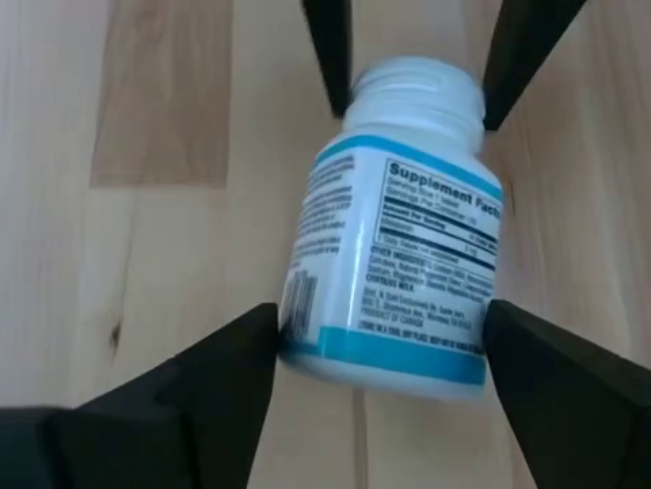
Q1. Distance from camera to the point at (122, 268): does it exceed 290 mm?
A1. nope

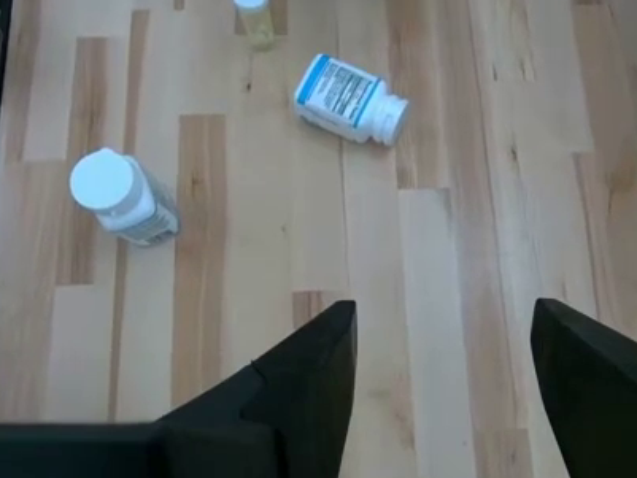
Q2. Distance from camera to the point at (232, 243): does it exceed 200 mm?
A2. yep

